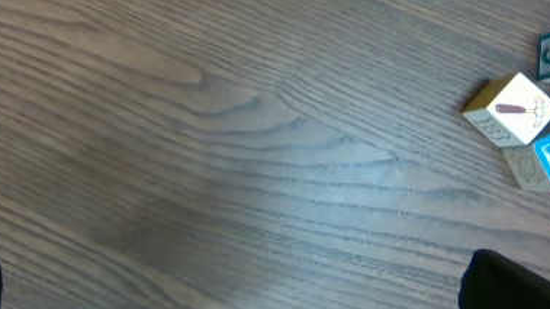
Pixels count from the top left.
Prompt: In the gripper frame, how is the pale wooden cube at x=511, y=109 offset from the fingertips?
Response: right: 17.0 cm; down: 4.4 cm; forward: 16.8 cm

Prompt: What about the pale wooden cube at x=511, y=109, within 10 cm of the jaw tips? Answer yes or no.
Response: no

